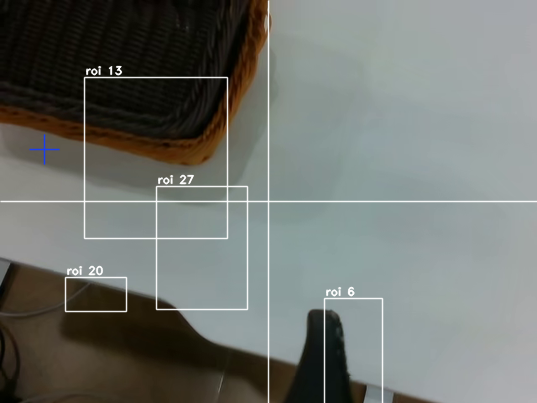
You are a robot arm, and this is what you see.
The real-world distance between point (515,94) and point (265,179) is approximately 0.259 meters.
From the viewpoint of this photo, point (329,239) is 0.459 meters away.
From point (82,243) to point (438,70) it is 0.381 meters.
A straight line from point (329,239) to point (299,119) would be 0.124 meters long.
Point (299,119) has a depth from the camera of 0.499 meters.
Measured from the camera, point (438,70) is 0.513 meters away.
